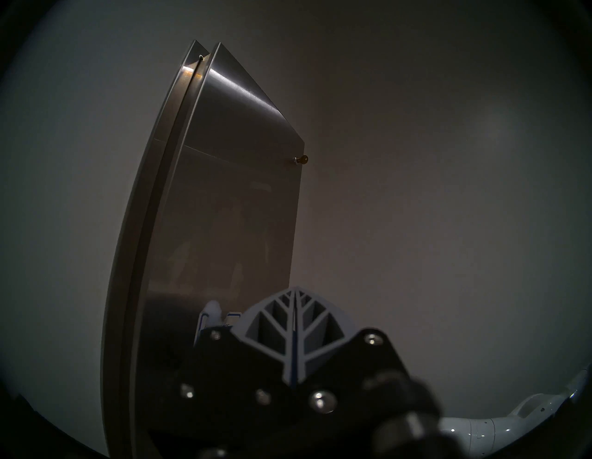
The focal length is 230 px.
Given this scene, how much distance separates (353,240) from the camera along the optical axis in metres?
0.657

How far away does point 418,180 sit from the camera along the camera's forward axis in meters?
0.604

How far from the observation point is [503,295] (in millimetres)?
464

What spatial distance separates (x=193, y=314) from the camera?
0.904 ft

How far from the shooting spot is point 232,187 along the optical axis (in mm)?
343

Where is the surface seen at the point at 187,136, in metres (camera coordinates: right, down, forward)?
(-0.137, -0.120, 0.271)

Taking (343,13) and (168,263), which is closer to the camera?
(168,263)

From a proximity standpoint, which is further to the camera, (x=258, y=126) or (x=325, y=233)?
(x=325, y=233)

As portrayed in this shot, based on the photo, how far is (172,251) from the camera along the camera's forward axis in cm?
25.4

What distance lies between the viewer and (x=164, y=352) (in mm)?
237

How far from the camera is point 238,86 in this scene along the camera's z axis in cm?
35.0

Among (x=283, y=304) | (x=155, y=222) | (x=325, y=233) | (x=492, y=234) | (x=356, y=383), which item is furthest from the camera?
(x=325, y=233)

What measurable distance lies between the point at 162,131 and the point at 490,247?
723 millimetres

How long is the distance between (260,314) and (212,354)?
3.1 centimetres

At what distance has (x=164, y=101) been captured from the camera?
29.0 centimetres

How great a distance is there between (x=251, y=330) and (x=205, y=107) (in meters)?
0.314

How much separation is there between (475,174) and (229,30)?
683mm

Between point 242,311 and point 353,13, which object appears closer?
point 242,311

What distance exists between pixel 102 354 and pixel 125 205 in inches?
7.09

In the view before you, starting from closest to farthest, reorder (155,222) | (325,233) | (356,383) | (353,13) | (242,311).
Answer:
(356,383) < (155,222) < (242,311) < (325,233) < (353,13)

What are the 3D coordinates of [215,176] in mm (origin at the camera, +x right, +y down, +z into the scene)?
(-113, -77, 313)

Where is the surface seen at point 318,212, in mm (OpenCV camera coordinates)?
(76, -59, 723)

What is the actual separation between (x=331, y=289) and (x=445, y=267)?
0.310 meters
